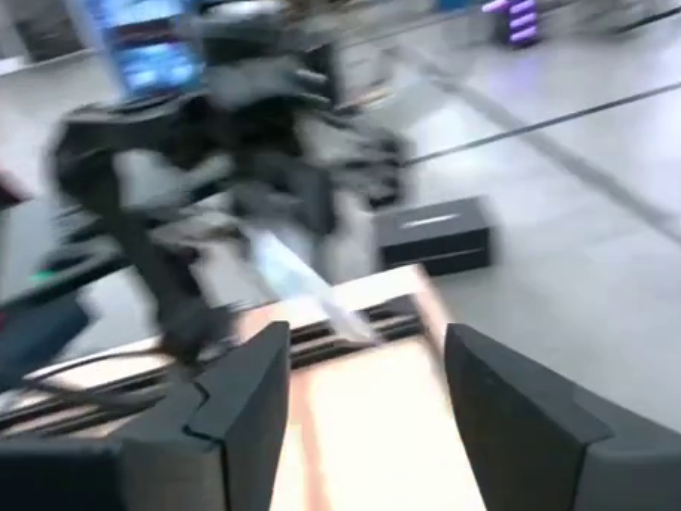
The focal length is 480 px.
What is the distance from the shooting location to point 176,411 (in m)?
0.06

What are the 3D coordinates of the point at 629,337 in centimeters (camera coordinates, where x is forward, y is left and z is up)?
(177.8, -104.5, -29.7)

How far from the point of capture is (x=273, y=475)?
3.42 inches

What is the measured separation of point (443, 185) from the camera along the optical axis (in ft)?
9.44

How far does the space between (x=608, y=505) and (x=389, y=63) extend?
5.37m

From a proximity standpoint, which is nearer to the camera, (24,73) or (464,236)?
(464,236)

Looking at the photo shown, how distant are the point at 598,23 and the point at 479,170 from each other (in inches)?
101.93

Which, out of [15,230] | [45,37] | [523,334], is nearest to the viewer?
[15,230]

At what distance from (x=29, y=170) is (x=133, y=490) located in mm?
4690

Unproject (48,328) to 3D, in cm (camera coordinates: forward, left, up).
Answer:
(151.3, 94.3, -23.6)

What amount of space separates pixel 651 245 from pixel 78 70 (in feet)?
21.35

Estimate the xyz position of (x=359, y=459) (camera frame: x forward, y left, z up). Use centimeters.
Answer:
(63.3, -2.5, -26.8)

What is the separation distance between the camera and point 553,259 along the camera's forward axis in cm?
218.3

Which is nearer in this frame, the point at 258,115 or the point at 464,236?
the point at 258,115

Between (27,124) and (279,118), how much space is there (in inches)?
225.71

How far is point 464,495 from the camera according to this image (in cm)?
56.9

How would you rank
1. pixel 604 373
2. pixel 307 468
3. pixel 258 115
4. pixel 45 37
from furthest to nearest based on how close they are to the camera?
pixel 45 37 → pixel 604 373 → pixel 307 468 → pixel 258 115

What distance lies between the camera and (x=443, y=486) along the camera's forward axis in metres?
0.58

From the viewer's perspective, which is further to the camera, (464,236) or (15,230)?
(464,236)

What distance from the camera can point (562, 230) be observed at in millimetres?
2335

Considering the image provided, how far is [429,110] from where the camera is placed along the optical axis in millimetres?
3819

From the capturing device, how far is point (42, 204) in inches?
53.89

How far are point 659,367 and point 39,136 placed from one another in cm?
511.7
